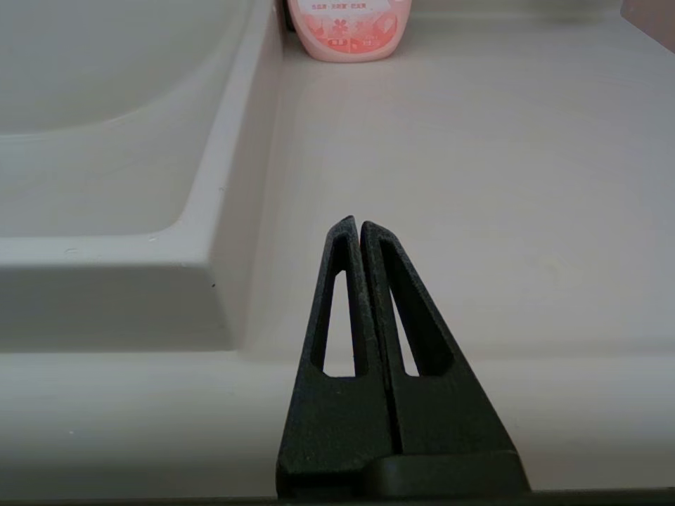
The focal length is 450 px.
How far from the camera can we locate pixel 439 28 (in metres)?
0.450

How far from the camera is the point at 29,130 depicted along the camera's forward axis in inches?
16.76

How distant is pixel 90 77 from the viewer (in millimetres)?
409

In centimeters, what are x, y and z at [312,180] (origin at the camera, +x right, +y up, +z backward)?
(-1.6, 4.6, -28.9)

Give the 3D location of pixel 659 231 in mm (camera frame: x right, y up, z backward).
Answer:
(183, 12, -258)

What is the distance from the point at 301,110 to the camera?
13.68 inches

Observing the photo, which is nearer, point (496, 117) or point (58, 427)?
point (58, 427)

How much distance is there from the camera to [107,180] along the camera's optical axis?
1.184ft

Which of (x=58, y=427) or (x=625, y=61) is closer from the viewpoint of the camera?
(x=58, y=427)

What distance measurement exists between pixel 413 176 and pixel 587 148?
0.414 feet

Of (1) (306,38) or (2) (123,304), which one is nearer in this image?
(2) (123,304)

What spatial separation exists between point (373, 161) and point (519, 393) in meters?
0.175

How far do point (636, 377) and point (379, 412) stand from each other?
0.550ft

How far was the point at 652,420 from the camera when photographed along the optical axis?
180mm

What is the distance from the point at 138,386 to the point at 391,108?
0.264 metres

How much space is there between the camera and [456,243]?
253 millimetres

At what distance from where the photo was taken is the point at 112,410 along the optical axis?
17.8 cm
